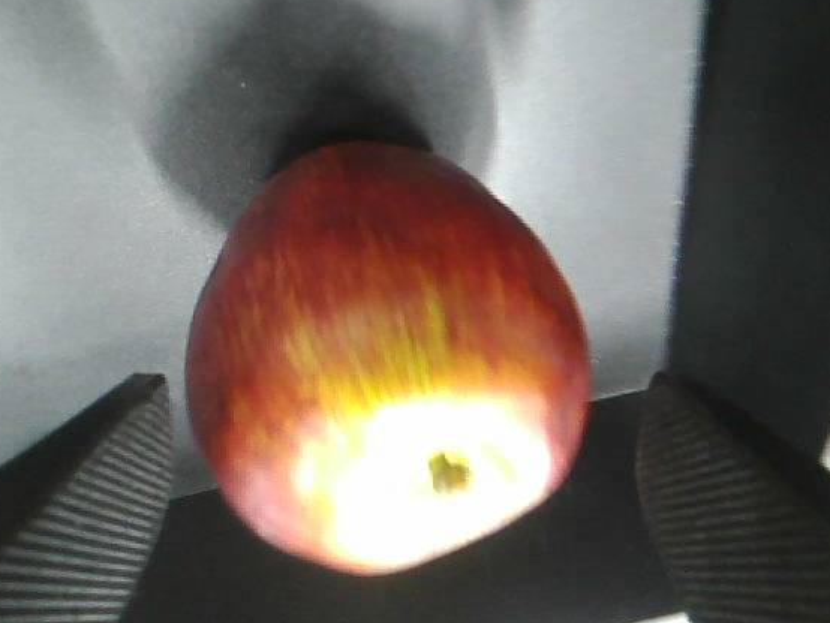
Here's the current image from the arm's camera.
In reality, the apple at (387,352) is 6.8 cm wide.
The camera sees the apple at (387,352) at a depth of 11.0 cm.
